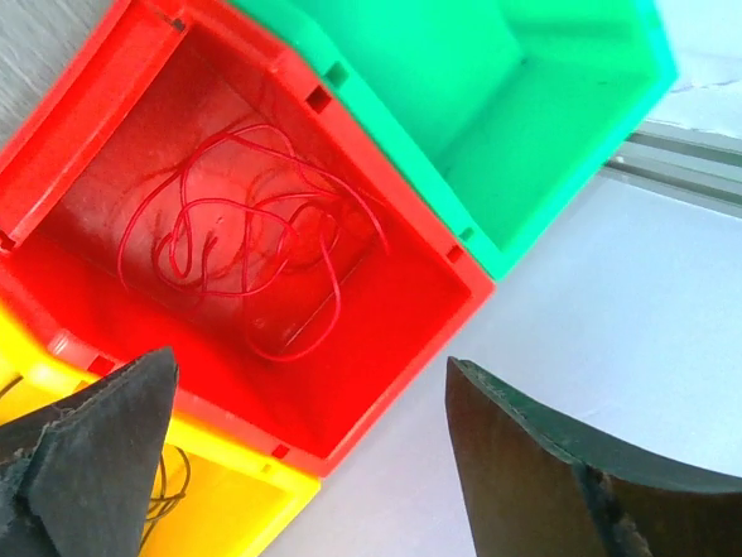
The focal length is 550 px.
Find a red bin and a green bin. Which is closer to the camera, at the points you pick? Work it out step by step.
Red bin: pixel (191, 173), depth ≈ 24.8 cm
Green bin: pixel (499, 91), depth ≈ 29.2 cm
Compare the depths: 24.8 < 29.2
Closer to the camera: red bin
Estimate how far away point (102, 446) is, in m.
0.10
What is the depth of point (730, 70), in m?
0.28
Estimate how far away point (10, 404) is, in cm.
25.0
